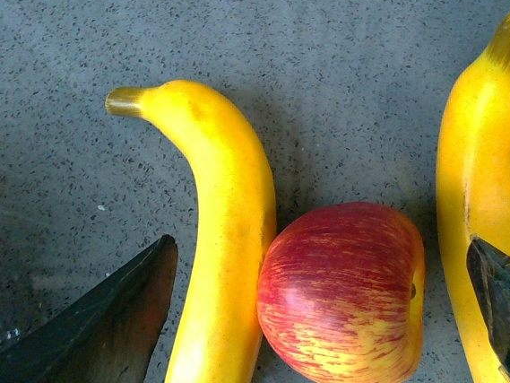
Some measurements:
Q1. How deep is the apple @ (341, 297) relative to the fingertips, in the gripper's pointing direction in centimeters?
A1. 0.6cm

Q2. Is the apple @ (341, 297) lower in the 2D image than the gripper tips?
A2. yes

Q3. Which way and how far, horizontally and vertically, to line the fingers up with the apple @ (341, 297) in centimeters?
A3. right: 1.0cm, down: 2.8cm

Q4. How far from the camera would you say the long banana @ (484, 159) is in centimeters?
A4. 16.5cm

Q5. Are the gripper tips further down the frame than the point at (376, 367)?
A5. no

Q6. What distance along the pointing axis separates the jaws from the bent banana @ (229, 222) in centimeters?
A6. 5.3cm

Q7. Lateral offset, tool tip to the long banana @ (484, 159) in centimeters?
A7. right: 8.3cm

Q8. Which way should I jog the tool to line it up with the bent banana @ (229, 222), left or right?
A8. left

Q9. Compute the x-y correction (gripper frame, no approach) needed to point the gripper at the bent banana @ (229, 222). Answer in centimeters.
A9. left: 3.5cm, down: 3.2cm

